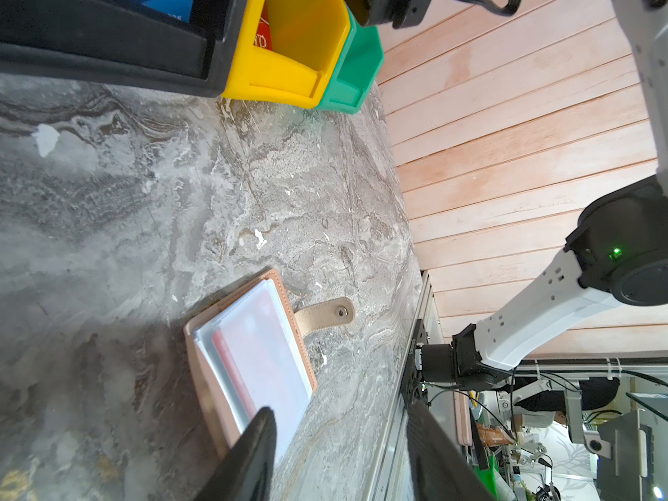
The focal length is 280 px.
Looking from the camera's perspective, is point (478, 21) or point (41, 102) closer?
point (41, 102)

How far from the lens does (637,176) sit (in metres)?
0.564

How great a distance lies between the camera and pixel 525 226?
0.666 m

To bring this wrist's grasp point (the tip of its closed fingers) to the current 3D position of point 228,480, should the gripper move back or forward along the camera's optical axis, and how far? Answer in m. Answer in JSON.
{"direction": "back", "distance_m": 0.030}

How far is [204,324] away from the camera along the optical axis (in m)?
0.152

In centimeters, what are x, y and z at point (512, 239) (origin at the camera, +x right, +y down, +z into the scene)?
(44.5, -2.4, 68.6)

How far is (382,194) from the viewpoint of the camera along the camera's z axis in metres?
0.517

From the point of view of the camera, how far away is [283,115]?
27.0 cm

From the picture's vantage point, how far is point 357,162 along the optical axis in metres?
0.426

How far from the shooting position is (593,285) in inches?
10.93

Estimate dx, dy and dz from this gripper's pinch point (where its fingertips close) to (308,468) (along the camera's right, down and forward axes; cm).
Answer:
(-2.1, 10.7, 12.5)

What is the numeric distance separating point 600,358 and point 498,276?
0.296m

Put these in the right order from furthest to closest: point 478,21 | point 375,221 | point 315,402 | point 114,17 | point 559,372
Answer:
point 559,372 > point 478,21 > point 375,221 > point 315,402 > point 114,17

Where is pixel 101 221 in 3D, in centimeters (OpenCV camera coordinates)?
(-10.3, -1.2, 12.7)

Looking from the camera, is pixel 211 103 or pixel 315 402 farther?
pixel 315 402

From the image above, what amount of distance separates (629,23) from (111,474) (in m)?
0.346

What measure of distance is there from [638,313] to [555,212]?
0.287 m

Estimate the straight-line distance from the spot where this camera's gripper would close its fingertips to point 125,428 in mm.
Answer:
97

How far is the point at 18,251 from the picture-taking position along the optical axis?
0.341 ft

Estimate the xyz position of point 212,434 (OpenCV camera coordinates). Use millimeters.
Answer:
(-66, 94, 153)

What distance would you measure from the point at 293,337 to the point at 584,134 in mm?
719

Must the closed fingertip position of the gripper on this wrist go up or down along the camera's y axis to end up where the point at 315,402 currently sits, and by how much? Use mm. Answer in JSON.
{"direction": "down", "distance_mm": 69}

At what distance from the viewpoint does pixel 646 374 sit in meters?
0.609

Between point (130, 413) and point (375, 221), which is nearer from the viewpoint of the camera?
point (130, 413)

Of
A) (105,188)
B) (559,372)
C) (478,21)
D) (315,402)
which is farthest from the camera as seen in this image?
(559,372)

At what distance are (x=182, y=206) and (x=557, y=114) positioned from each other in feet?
2.419

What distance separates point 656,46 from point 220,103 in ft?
0.901
